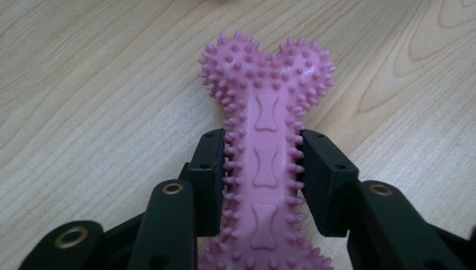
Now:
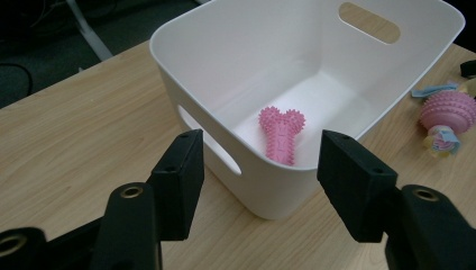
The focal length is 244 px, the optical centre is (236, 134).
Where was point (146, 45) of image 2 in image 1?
out of view
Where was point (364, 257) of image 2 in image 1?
[399, 50]
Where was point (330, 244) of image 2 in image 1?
[339, 34]
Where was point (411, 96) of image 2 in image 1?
out of view
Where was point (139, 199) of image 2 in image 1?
on the gripper
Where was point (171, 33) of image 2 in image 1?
out of view
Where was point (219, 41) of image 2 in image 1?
out of view
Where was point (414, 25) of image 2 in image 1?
out of view
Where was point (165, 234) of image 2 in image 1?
on the gripper
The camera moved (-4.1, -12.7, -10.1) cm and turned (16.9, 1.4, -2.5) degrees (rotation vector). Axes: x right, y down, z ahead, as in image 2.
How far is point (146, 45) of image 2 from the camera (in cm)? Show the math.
Same point in image 1: out of view, so can't triangulate
Estimated depth ≈ 41.5 cm
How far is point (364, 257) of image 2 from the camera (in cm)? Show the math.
Same point in image 1: (399, 50)
Lens distortion: small
Without the rotation = (399, 50) rotated by (-16.9, -1.4, 2.5) degrees = (384, 132)
Disparity in y = 132 - 257 = -125 px
Pixels from centre = 132 - 134 = -2 px
Depth = (focal length * move down - pixels from centre * move ahead) / disparity = (244 * (-12.7) - (-2) * (-10.1)) / (-125) = (-3098.8 - 20.2) / (-125) = -3119 / (-125) = 25.0 cm
